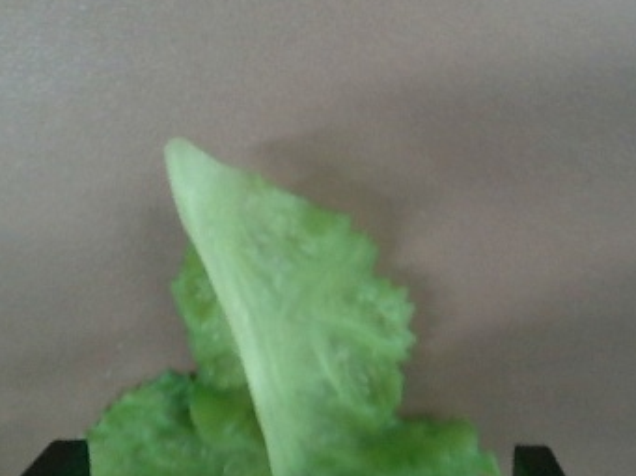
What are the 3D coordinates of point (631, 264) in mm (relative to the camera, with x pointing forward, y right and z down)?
(185, 82, 7)

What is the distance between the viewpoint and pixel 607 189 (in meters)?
0.181

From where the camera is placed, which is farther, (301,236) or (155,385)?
(155,385)

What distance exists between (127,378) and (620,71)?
14.9 centimetres

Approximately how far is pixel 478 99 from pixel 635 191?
0.047 meters

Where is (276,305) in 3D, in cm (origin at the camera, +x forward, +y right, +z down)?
(15.8, -0.9, 1.4)

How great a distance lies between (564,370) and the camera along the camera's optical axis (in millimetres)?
192

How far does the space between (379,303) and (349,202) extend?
0.028 meters

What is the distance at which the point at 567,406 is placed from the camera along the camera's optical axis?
194 mm

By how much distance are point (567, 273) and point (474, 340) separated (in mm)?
30

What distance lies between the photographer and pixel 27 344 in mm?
192

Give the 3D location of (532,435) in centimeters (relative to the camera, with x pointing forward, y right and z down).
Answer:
(19.6, 5.8, 5.4)

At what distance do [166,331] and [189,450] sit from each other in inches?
1.20

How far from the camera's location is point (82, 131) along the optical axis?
0.180 meters

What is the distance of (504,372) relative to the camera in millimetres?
192

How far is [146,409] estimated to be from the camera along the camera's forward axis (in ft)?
0.622

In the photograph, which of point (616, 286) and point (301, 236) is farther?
point (616, 286)

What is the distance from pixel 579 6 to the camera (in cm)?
17.1

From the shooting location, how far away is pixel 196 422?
0.183 metres

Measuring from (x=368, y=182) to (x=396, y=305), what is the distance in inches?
1.25

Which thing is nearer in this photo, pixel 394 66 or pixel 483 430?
pixel 394 66
